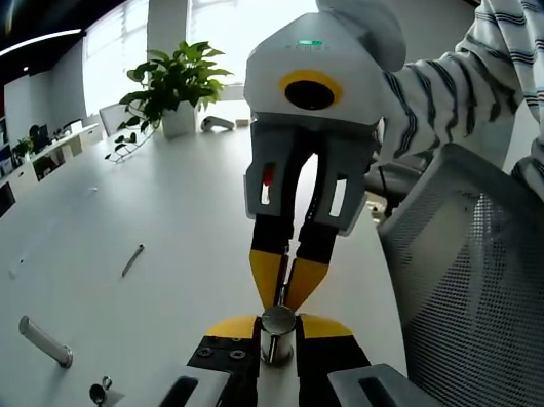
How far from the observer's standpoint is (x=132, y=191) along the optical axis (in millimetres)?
371

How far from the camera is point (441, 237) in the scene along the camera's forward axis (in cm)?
19.2

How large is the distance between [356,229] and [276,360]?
0.662ft

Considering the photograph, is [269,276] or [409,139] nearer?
[269,276]

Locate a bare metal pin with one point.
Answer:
(44, 342)

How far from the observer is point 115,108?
3.819ft

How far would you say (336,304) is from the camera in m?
0.18

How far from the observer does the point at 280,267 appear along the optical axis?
12.9cm

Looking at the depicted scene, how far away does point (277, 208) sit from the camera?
132mm

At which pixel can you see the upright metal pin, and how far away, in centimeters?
(278, 337), 10.7 centimeters

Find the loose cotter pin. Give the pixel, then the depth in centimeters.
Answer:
(132,260), 21.8 centimeters

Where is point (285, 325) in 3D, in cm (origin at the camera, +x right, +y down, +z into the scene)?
(0.8, 6.8, 10.8)

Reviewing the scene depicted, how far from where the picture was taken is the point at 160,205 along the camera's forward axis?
1.065ft

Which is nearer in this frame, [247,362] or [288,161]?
[247,362]

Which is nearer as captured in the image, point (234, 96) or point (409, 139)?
point (409, 139)

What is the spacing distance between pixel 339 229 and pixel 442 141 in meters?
0.18

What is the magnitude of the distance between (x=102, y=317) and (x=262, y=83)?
0.813 ft

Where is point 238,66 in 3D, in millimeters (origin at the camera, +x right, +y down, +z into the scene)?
(-367, -1532, 2043)

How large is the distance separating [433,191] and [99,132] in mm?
3463

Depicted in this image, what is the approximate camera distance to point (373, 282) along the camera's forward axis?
0.20 m
